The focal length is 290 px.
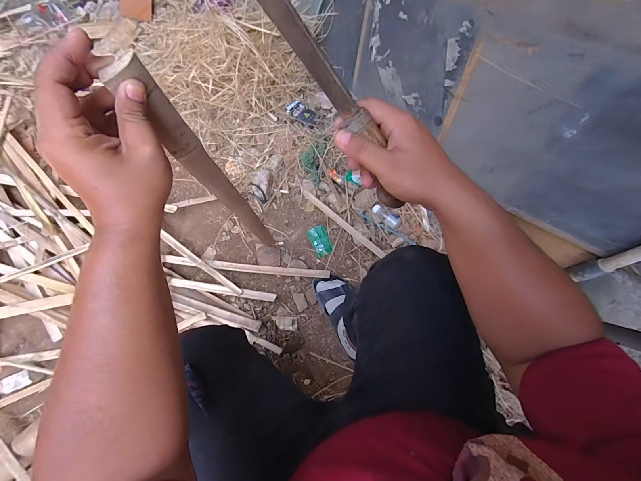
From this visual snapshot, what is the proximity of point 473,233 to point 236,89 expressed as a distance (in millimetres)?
1000

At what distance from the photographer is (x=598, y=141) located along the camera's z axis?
545mm

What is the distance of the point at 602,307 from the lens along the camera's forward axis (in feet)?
2.52

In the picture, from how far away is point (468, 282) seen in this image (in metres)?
0.33

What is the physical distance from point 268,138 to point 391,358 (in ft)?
2.88

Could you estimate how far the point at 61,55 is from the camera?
0.20 meters

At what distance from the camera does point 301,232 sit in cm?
94.9

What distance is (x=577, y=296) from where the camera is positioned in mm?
307

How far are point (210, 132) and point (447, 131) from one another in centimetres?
80.6

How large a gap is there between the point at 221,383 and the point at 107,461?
0.644 ft

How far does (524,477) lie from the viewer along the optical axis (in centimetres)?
21.1

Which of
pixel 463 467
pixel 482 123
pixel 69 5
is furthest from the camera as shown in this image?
pixel 69 5

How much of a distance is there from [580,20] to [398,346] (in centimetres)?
59.3

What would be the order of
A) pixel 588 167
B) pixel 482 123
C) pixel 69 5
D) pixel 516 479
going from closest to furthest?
pixel 516 479 → pixel 588 167 → pixel 482 123 → pixel 69 5

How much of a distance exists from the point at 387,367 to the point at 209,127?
101.4 centimetres

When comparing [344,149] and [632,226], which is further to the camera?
[632,226]

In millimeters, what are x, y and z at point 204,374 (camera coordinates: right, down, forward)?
(-158, 181, 396)

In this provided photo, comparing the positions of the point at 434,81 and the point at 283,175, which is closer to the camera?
the point at 434,81

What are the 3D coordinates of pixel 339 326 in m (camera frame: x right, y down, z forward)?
(0.051, 0.228, 0.776)

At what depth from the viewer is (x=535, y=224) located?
29.59 inches

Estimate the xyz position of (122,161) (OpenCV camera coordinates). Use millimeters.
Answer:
(-151, -61, 223)

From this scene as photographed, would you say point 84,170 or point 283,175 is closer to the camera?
point 84,170

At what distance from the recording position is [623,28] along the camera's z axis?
0.44 meters
